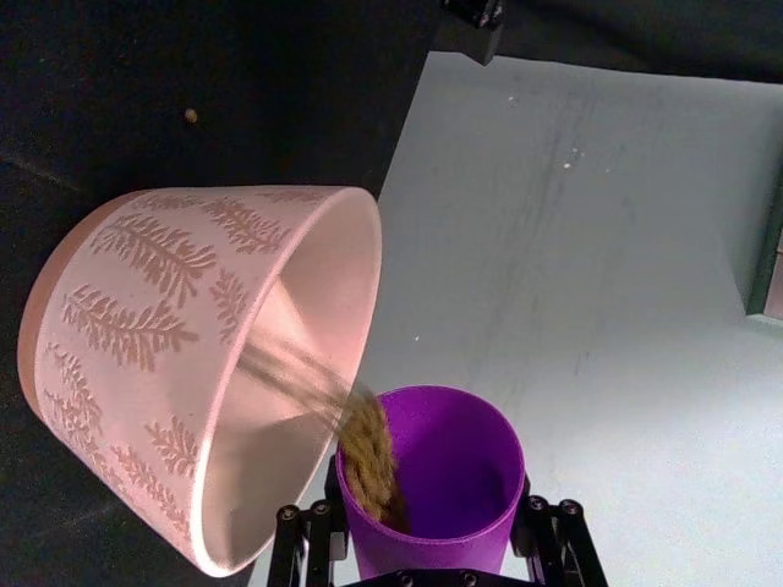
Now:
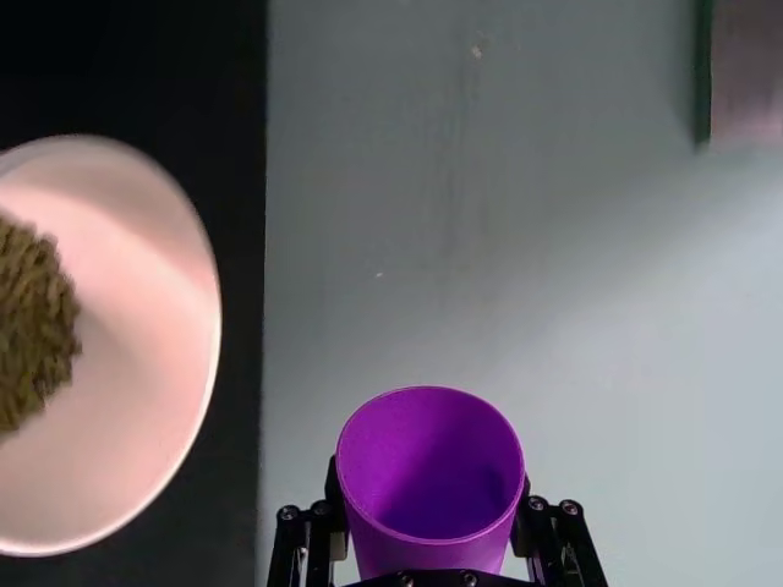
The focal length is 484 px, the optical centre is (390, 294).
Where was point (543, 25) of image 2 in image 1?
[633, 162]
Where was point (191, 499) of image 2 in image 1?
hidden
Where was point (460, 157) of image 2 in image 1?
[525, 254]
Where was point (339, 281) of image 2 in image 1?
[374, 333]
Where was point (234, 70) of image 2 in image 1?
[383, 125]
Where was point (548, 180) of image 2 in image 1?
[601, 301]
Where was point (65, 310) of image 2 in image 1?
hidden
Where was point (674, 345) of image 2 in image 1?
[681, 497]
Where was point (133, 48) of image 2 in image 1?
[331, 88]
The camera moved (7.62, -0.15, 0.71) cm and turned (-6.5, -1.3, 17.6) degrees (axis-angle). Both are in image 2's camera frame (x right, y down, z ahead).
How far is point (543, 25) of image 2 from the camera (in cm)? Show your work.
Match in image 1: (633, 162)
Lens distortion: small
Corrected for the turn = (633, 162) rotated by (6.5, 1.3, -17.6) degrees = (596, 25)
Shift in x = 596 - 543 = 53 px
Pixels from centre = 596 - 390 = 206 px
Depth = (focal length · move right - pixels from centre · move ahead) / shift = (484 · 7.62 - 206 · 0.71) / 53 = (3688.08 - 146.26) / 53 = 3541.82 / 53 = 66.8 cm
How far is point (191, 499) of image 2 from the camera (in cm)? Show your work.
Match in image 1: hidden, so can't triangulate
Depth ≈ 34.4 cm
